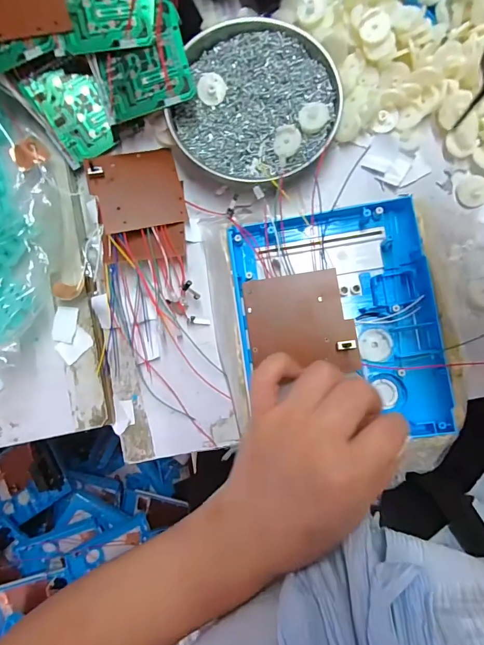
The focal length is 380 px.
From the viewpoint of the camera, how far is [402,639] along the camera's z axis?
17.0 centimetres

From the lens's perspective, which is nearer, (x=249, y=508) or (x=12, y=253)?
(x=249, y=508)

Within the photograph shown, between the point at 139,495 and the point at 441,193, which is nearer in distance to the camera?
the point at 441,193

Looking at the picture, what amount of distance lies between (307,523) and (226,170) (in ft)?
0.85

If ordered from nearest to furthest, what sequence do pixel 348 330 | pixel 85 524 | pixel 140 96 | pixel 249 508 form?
1. pixel 249 508
2. pixel 348 330
3. pixel 140 96
4. pixel 85 524

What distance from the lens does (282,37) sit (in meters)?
0.31

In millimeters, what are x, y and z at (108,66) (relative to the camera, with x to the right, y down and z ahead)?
(-103, -198, 297)

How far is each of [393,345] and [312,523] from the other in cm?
13.2

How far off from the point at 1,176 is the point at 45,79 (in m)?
0.09

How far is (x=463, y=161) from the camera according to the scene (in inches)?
11.99

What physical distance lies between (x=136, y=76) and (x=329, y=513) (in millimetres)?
330

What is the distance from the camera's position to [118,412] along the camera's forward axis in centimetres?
32.1

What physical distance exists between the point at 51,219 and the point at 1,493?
63.7cm

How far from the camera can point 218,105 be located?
1.046 ft

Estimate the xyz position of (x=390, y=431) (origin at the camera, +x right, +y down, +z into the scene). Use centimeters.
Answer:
(8.4, 6.1, 21.6)

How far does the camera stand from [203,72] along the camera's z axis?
31.8 cm

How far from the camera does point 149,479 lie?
73.2 cm

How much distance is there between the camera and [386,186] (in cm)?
31.2

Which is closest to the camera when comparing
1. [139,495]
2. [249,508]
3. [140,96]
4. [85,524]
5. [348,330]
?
[249,508]

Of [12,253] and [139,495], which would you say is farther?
[139,495]

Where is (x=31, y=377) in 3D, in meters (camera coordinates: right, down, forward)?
(-0.175, 0.046, 0.319)

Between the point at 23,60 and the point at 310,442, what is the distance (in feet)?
1.12

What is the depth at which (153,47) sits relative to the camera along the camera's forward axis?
0.29 metres
